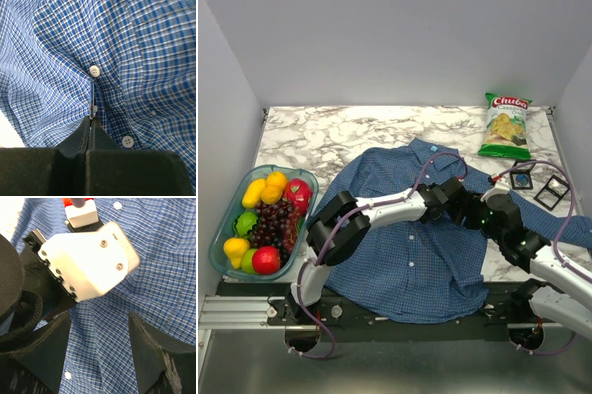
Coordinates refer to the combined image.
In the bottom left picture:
From the jaws, how far left or right is the shirt located at [180, 255] (m)? Use a full sentence.
Measured left/right from the fingertips, the shirt located at [180, 255] sits 0.105 metres to the right.
Would the gripper still be short of the shirt located at [180, 255] after advancing 0.04 metres in the direction it points?
Yes.
